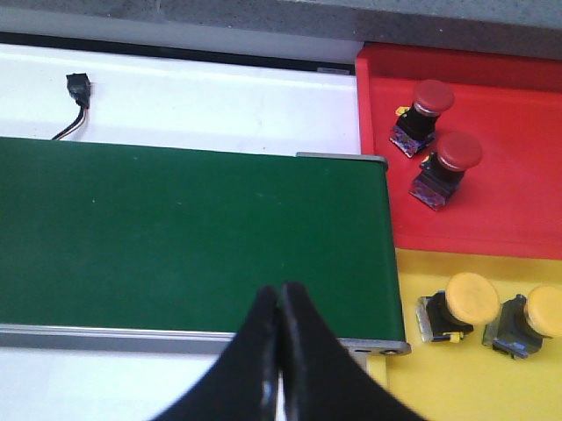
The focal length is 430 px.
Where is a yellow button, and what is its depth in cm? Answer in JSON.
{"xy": [472, 300], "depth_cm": 30.0}
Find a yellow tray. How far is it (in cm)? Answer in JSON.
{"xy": [463, 381], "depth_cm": 34.3}
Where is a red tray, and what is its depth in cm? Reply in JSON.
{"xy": [504, 212], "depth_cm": 42.2}
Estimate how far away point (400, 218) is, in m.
0.41
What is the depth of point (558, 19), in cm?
43.8
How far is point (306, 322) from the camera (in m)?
0.09
